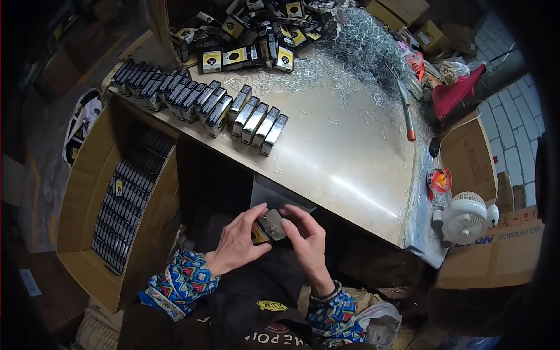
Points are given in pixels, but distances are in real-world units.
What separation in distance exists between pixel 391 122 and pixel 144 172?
88.1cm

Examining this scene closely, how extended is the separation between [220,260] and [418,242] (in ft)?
1.855

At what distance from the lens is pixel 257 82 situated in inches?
15.45

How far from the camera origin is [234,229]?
1.003ft

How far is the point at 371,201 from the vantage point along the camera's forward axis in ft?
1.321

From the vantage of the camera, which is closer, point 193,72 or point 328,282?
point 328,282

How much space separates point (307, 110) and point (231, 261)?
1.211 feet

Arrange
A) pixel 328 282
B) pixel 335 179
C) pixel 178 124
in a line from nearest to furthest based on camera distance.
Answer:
pixel 328 282 → pixel 178 124 → pixel 335 179

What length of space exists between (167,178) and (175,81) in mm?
234

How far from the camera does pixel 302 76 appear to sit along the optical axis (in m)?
0.427

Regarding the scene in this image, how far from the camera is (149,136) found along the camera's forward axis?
1.638 ft

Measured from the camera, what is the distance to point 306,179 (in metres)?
0.373

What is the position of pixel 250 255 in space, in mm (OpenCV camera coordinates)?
(-49, 142, 305)

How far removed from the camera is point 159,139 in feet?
1.673

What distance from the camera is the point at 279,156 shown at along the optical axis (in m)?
0.367

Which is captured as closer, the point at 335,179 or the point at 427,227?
the point at 335,179

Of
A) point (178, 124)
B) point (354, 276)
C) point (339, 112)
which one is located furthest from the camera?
point (354, 276)

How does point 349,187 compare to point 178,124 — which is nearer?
point 178,124

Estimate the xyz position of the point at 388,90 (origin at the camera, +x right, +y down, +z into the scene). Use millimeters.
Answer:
(411, -322, 510)

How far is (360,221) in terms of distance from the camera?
38.4cm

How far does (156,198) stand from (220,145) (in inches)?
8.24

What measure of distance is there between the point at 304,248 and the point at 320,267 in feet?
0.167

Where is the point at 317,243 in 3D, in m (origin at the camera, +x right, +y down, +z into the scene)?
(0.069, 0.113, 0.289)
